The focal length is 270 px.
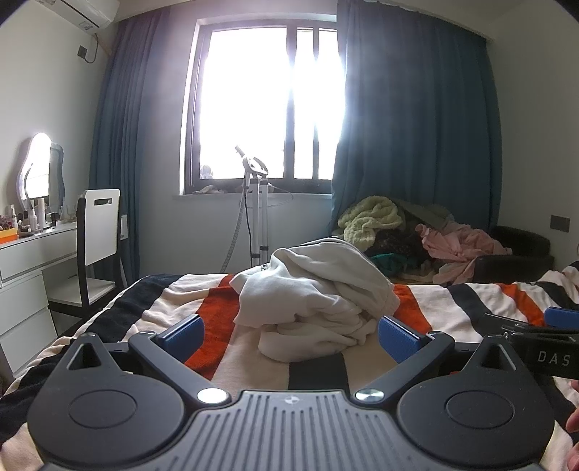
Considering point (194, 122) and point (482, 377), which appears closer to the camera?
point (482, 377)

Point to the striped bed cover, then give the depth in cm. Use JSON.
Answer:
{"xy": [470, 304], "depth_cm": 58.0}

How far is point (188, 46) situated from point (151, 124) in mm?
692

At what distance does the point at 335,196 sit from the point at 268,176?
1.711 feet

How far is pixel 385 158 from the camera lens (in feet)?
5.23

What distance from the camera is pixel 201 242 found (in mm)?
1762

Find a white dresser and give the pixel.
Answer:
(33, 254)

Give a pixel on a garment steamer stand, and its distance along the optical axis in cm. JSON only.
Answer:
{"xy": [257, 217], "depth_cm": 164.1}

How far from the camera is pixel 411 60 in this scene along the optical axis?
145.0 cm

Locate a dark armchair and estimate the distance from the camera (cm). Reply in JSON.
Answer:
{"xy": [521, 246], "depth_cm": 131.6}

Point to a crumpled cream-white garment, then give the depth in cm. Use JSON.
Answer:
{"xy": [318, 294], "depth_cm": 45.1}

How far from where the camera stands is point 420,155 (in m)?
1.61

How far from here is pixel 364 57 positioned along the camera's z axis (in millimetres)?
1462

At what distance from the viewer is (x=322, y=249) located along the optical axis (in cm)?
55.9

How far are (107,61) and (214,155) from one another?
4.362 ft

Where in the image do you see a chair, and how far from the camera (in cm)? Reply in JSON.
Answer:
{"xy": [98, 239], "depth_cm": 108.5}

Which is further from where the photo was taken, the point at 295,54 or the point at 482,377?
the point at 295,54

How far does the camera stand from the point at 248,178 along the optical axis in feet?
5.01

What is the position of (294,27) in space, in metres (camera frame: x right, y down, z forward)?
(0.016, -1.759, 1.567)

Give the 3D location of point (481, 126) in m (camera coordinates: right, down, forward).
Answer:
(1.446, -0.958, 1.516)

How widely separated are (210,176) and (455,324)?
5.843 ft

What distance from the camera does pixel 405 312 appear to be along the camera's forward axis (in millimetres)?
578

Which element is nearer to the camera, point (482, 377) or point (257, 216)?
point (482, 377)
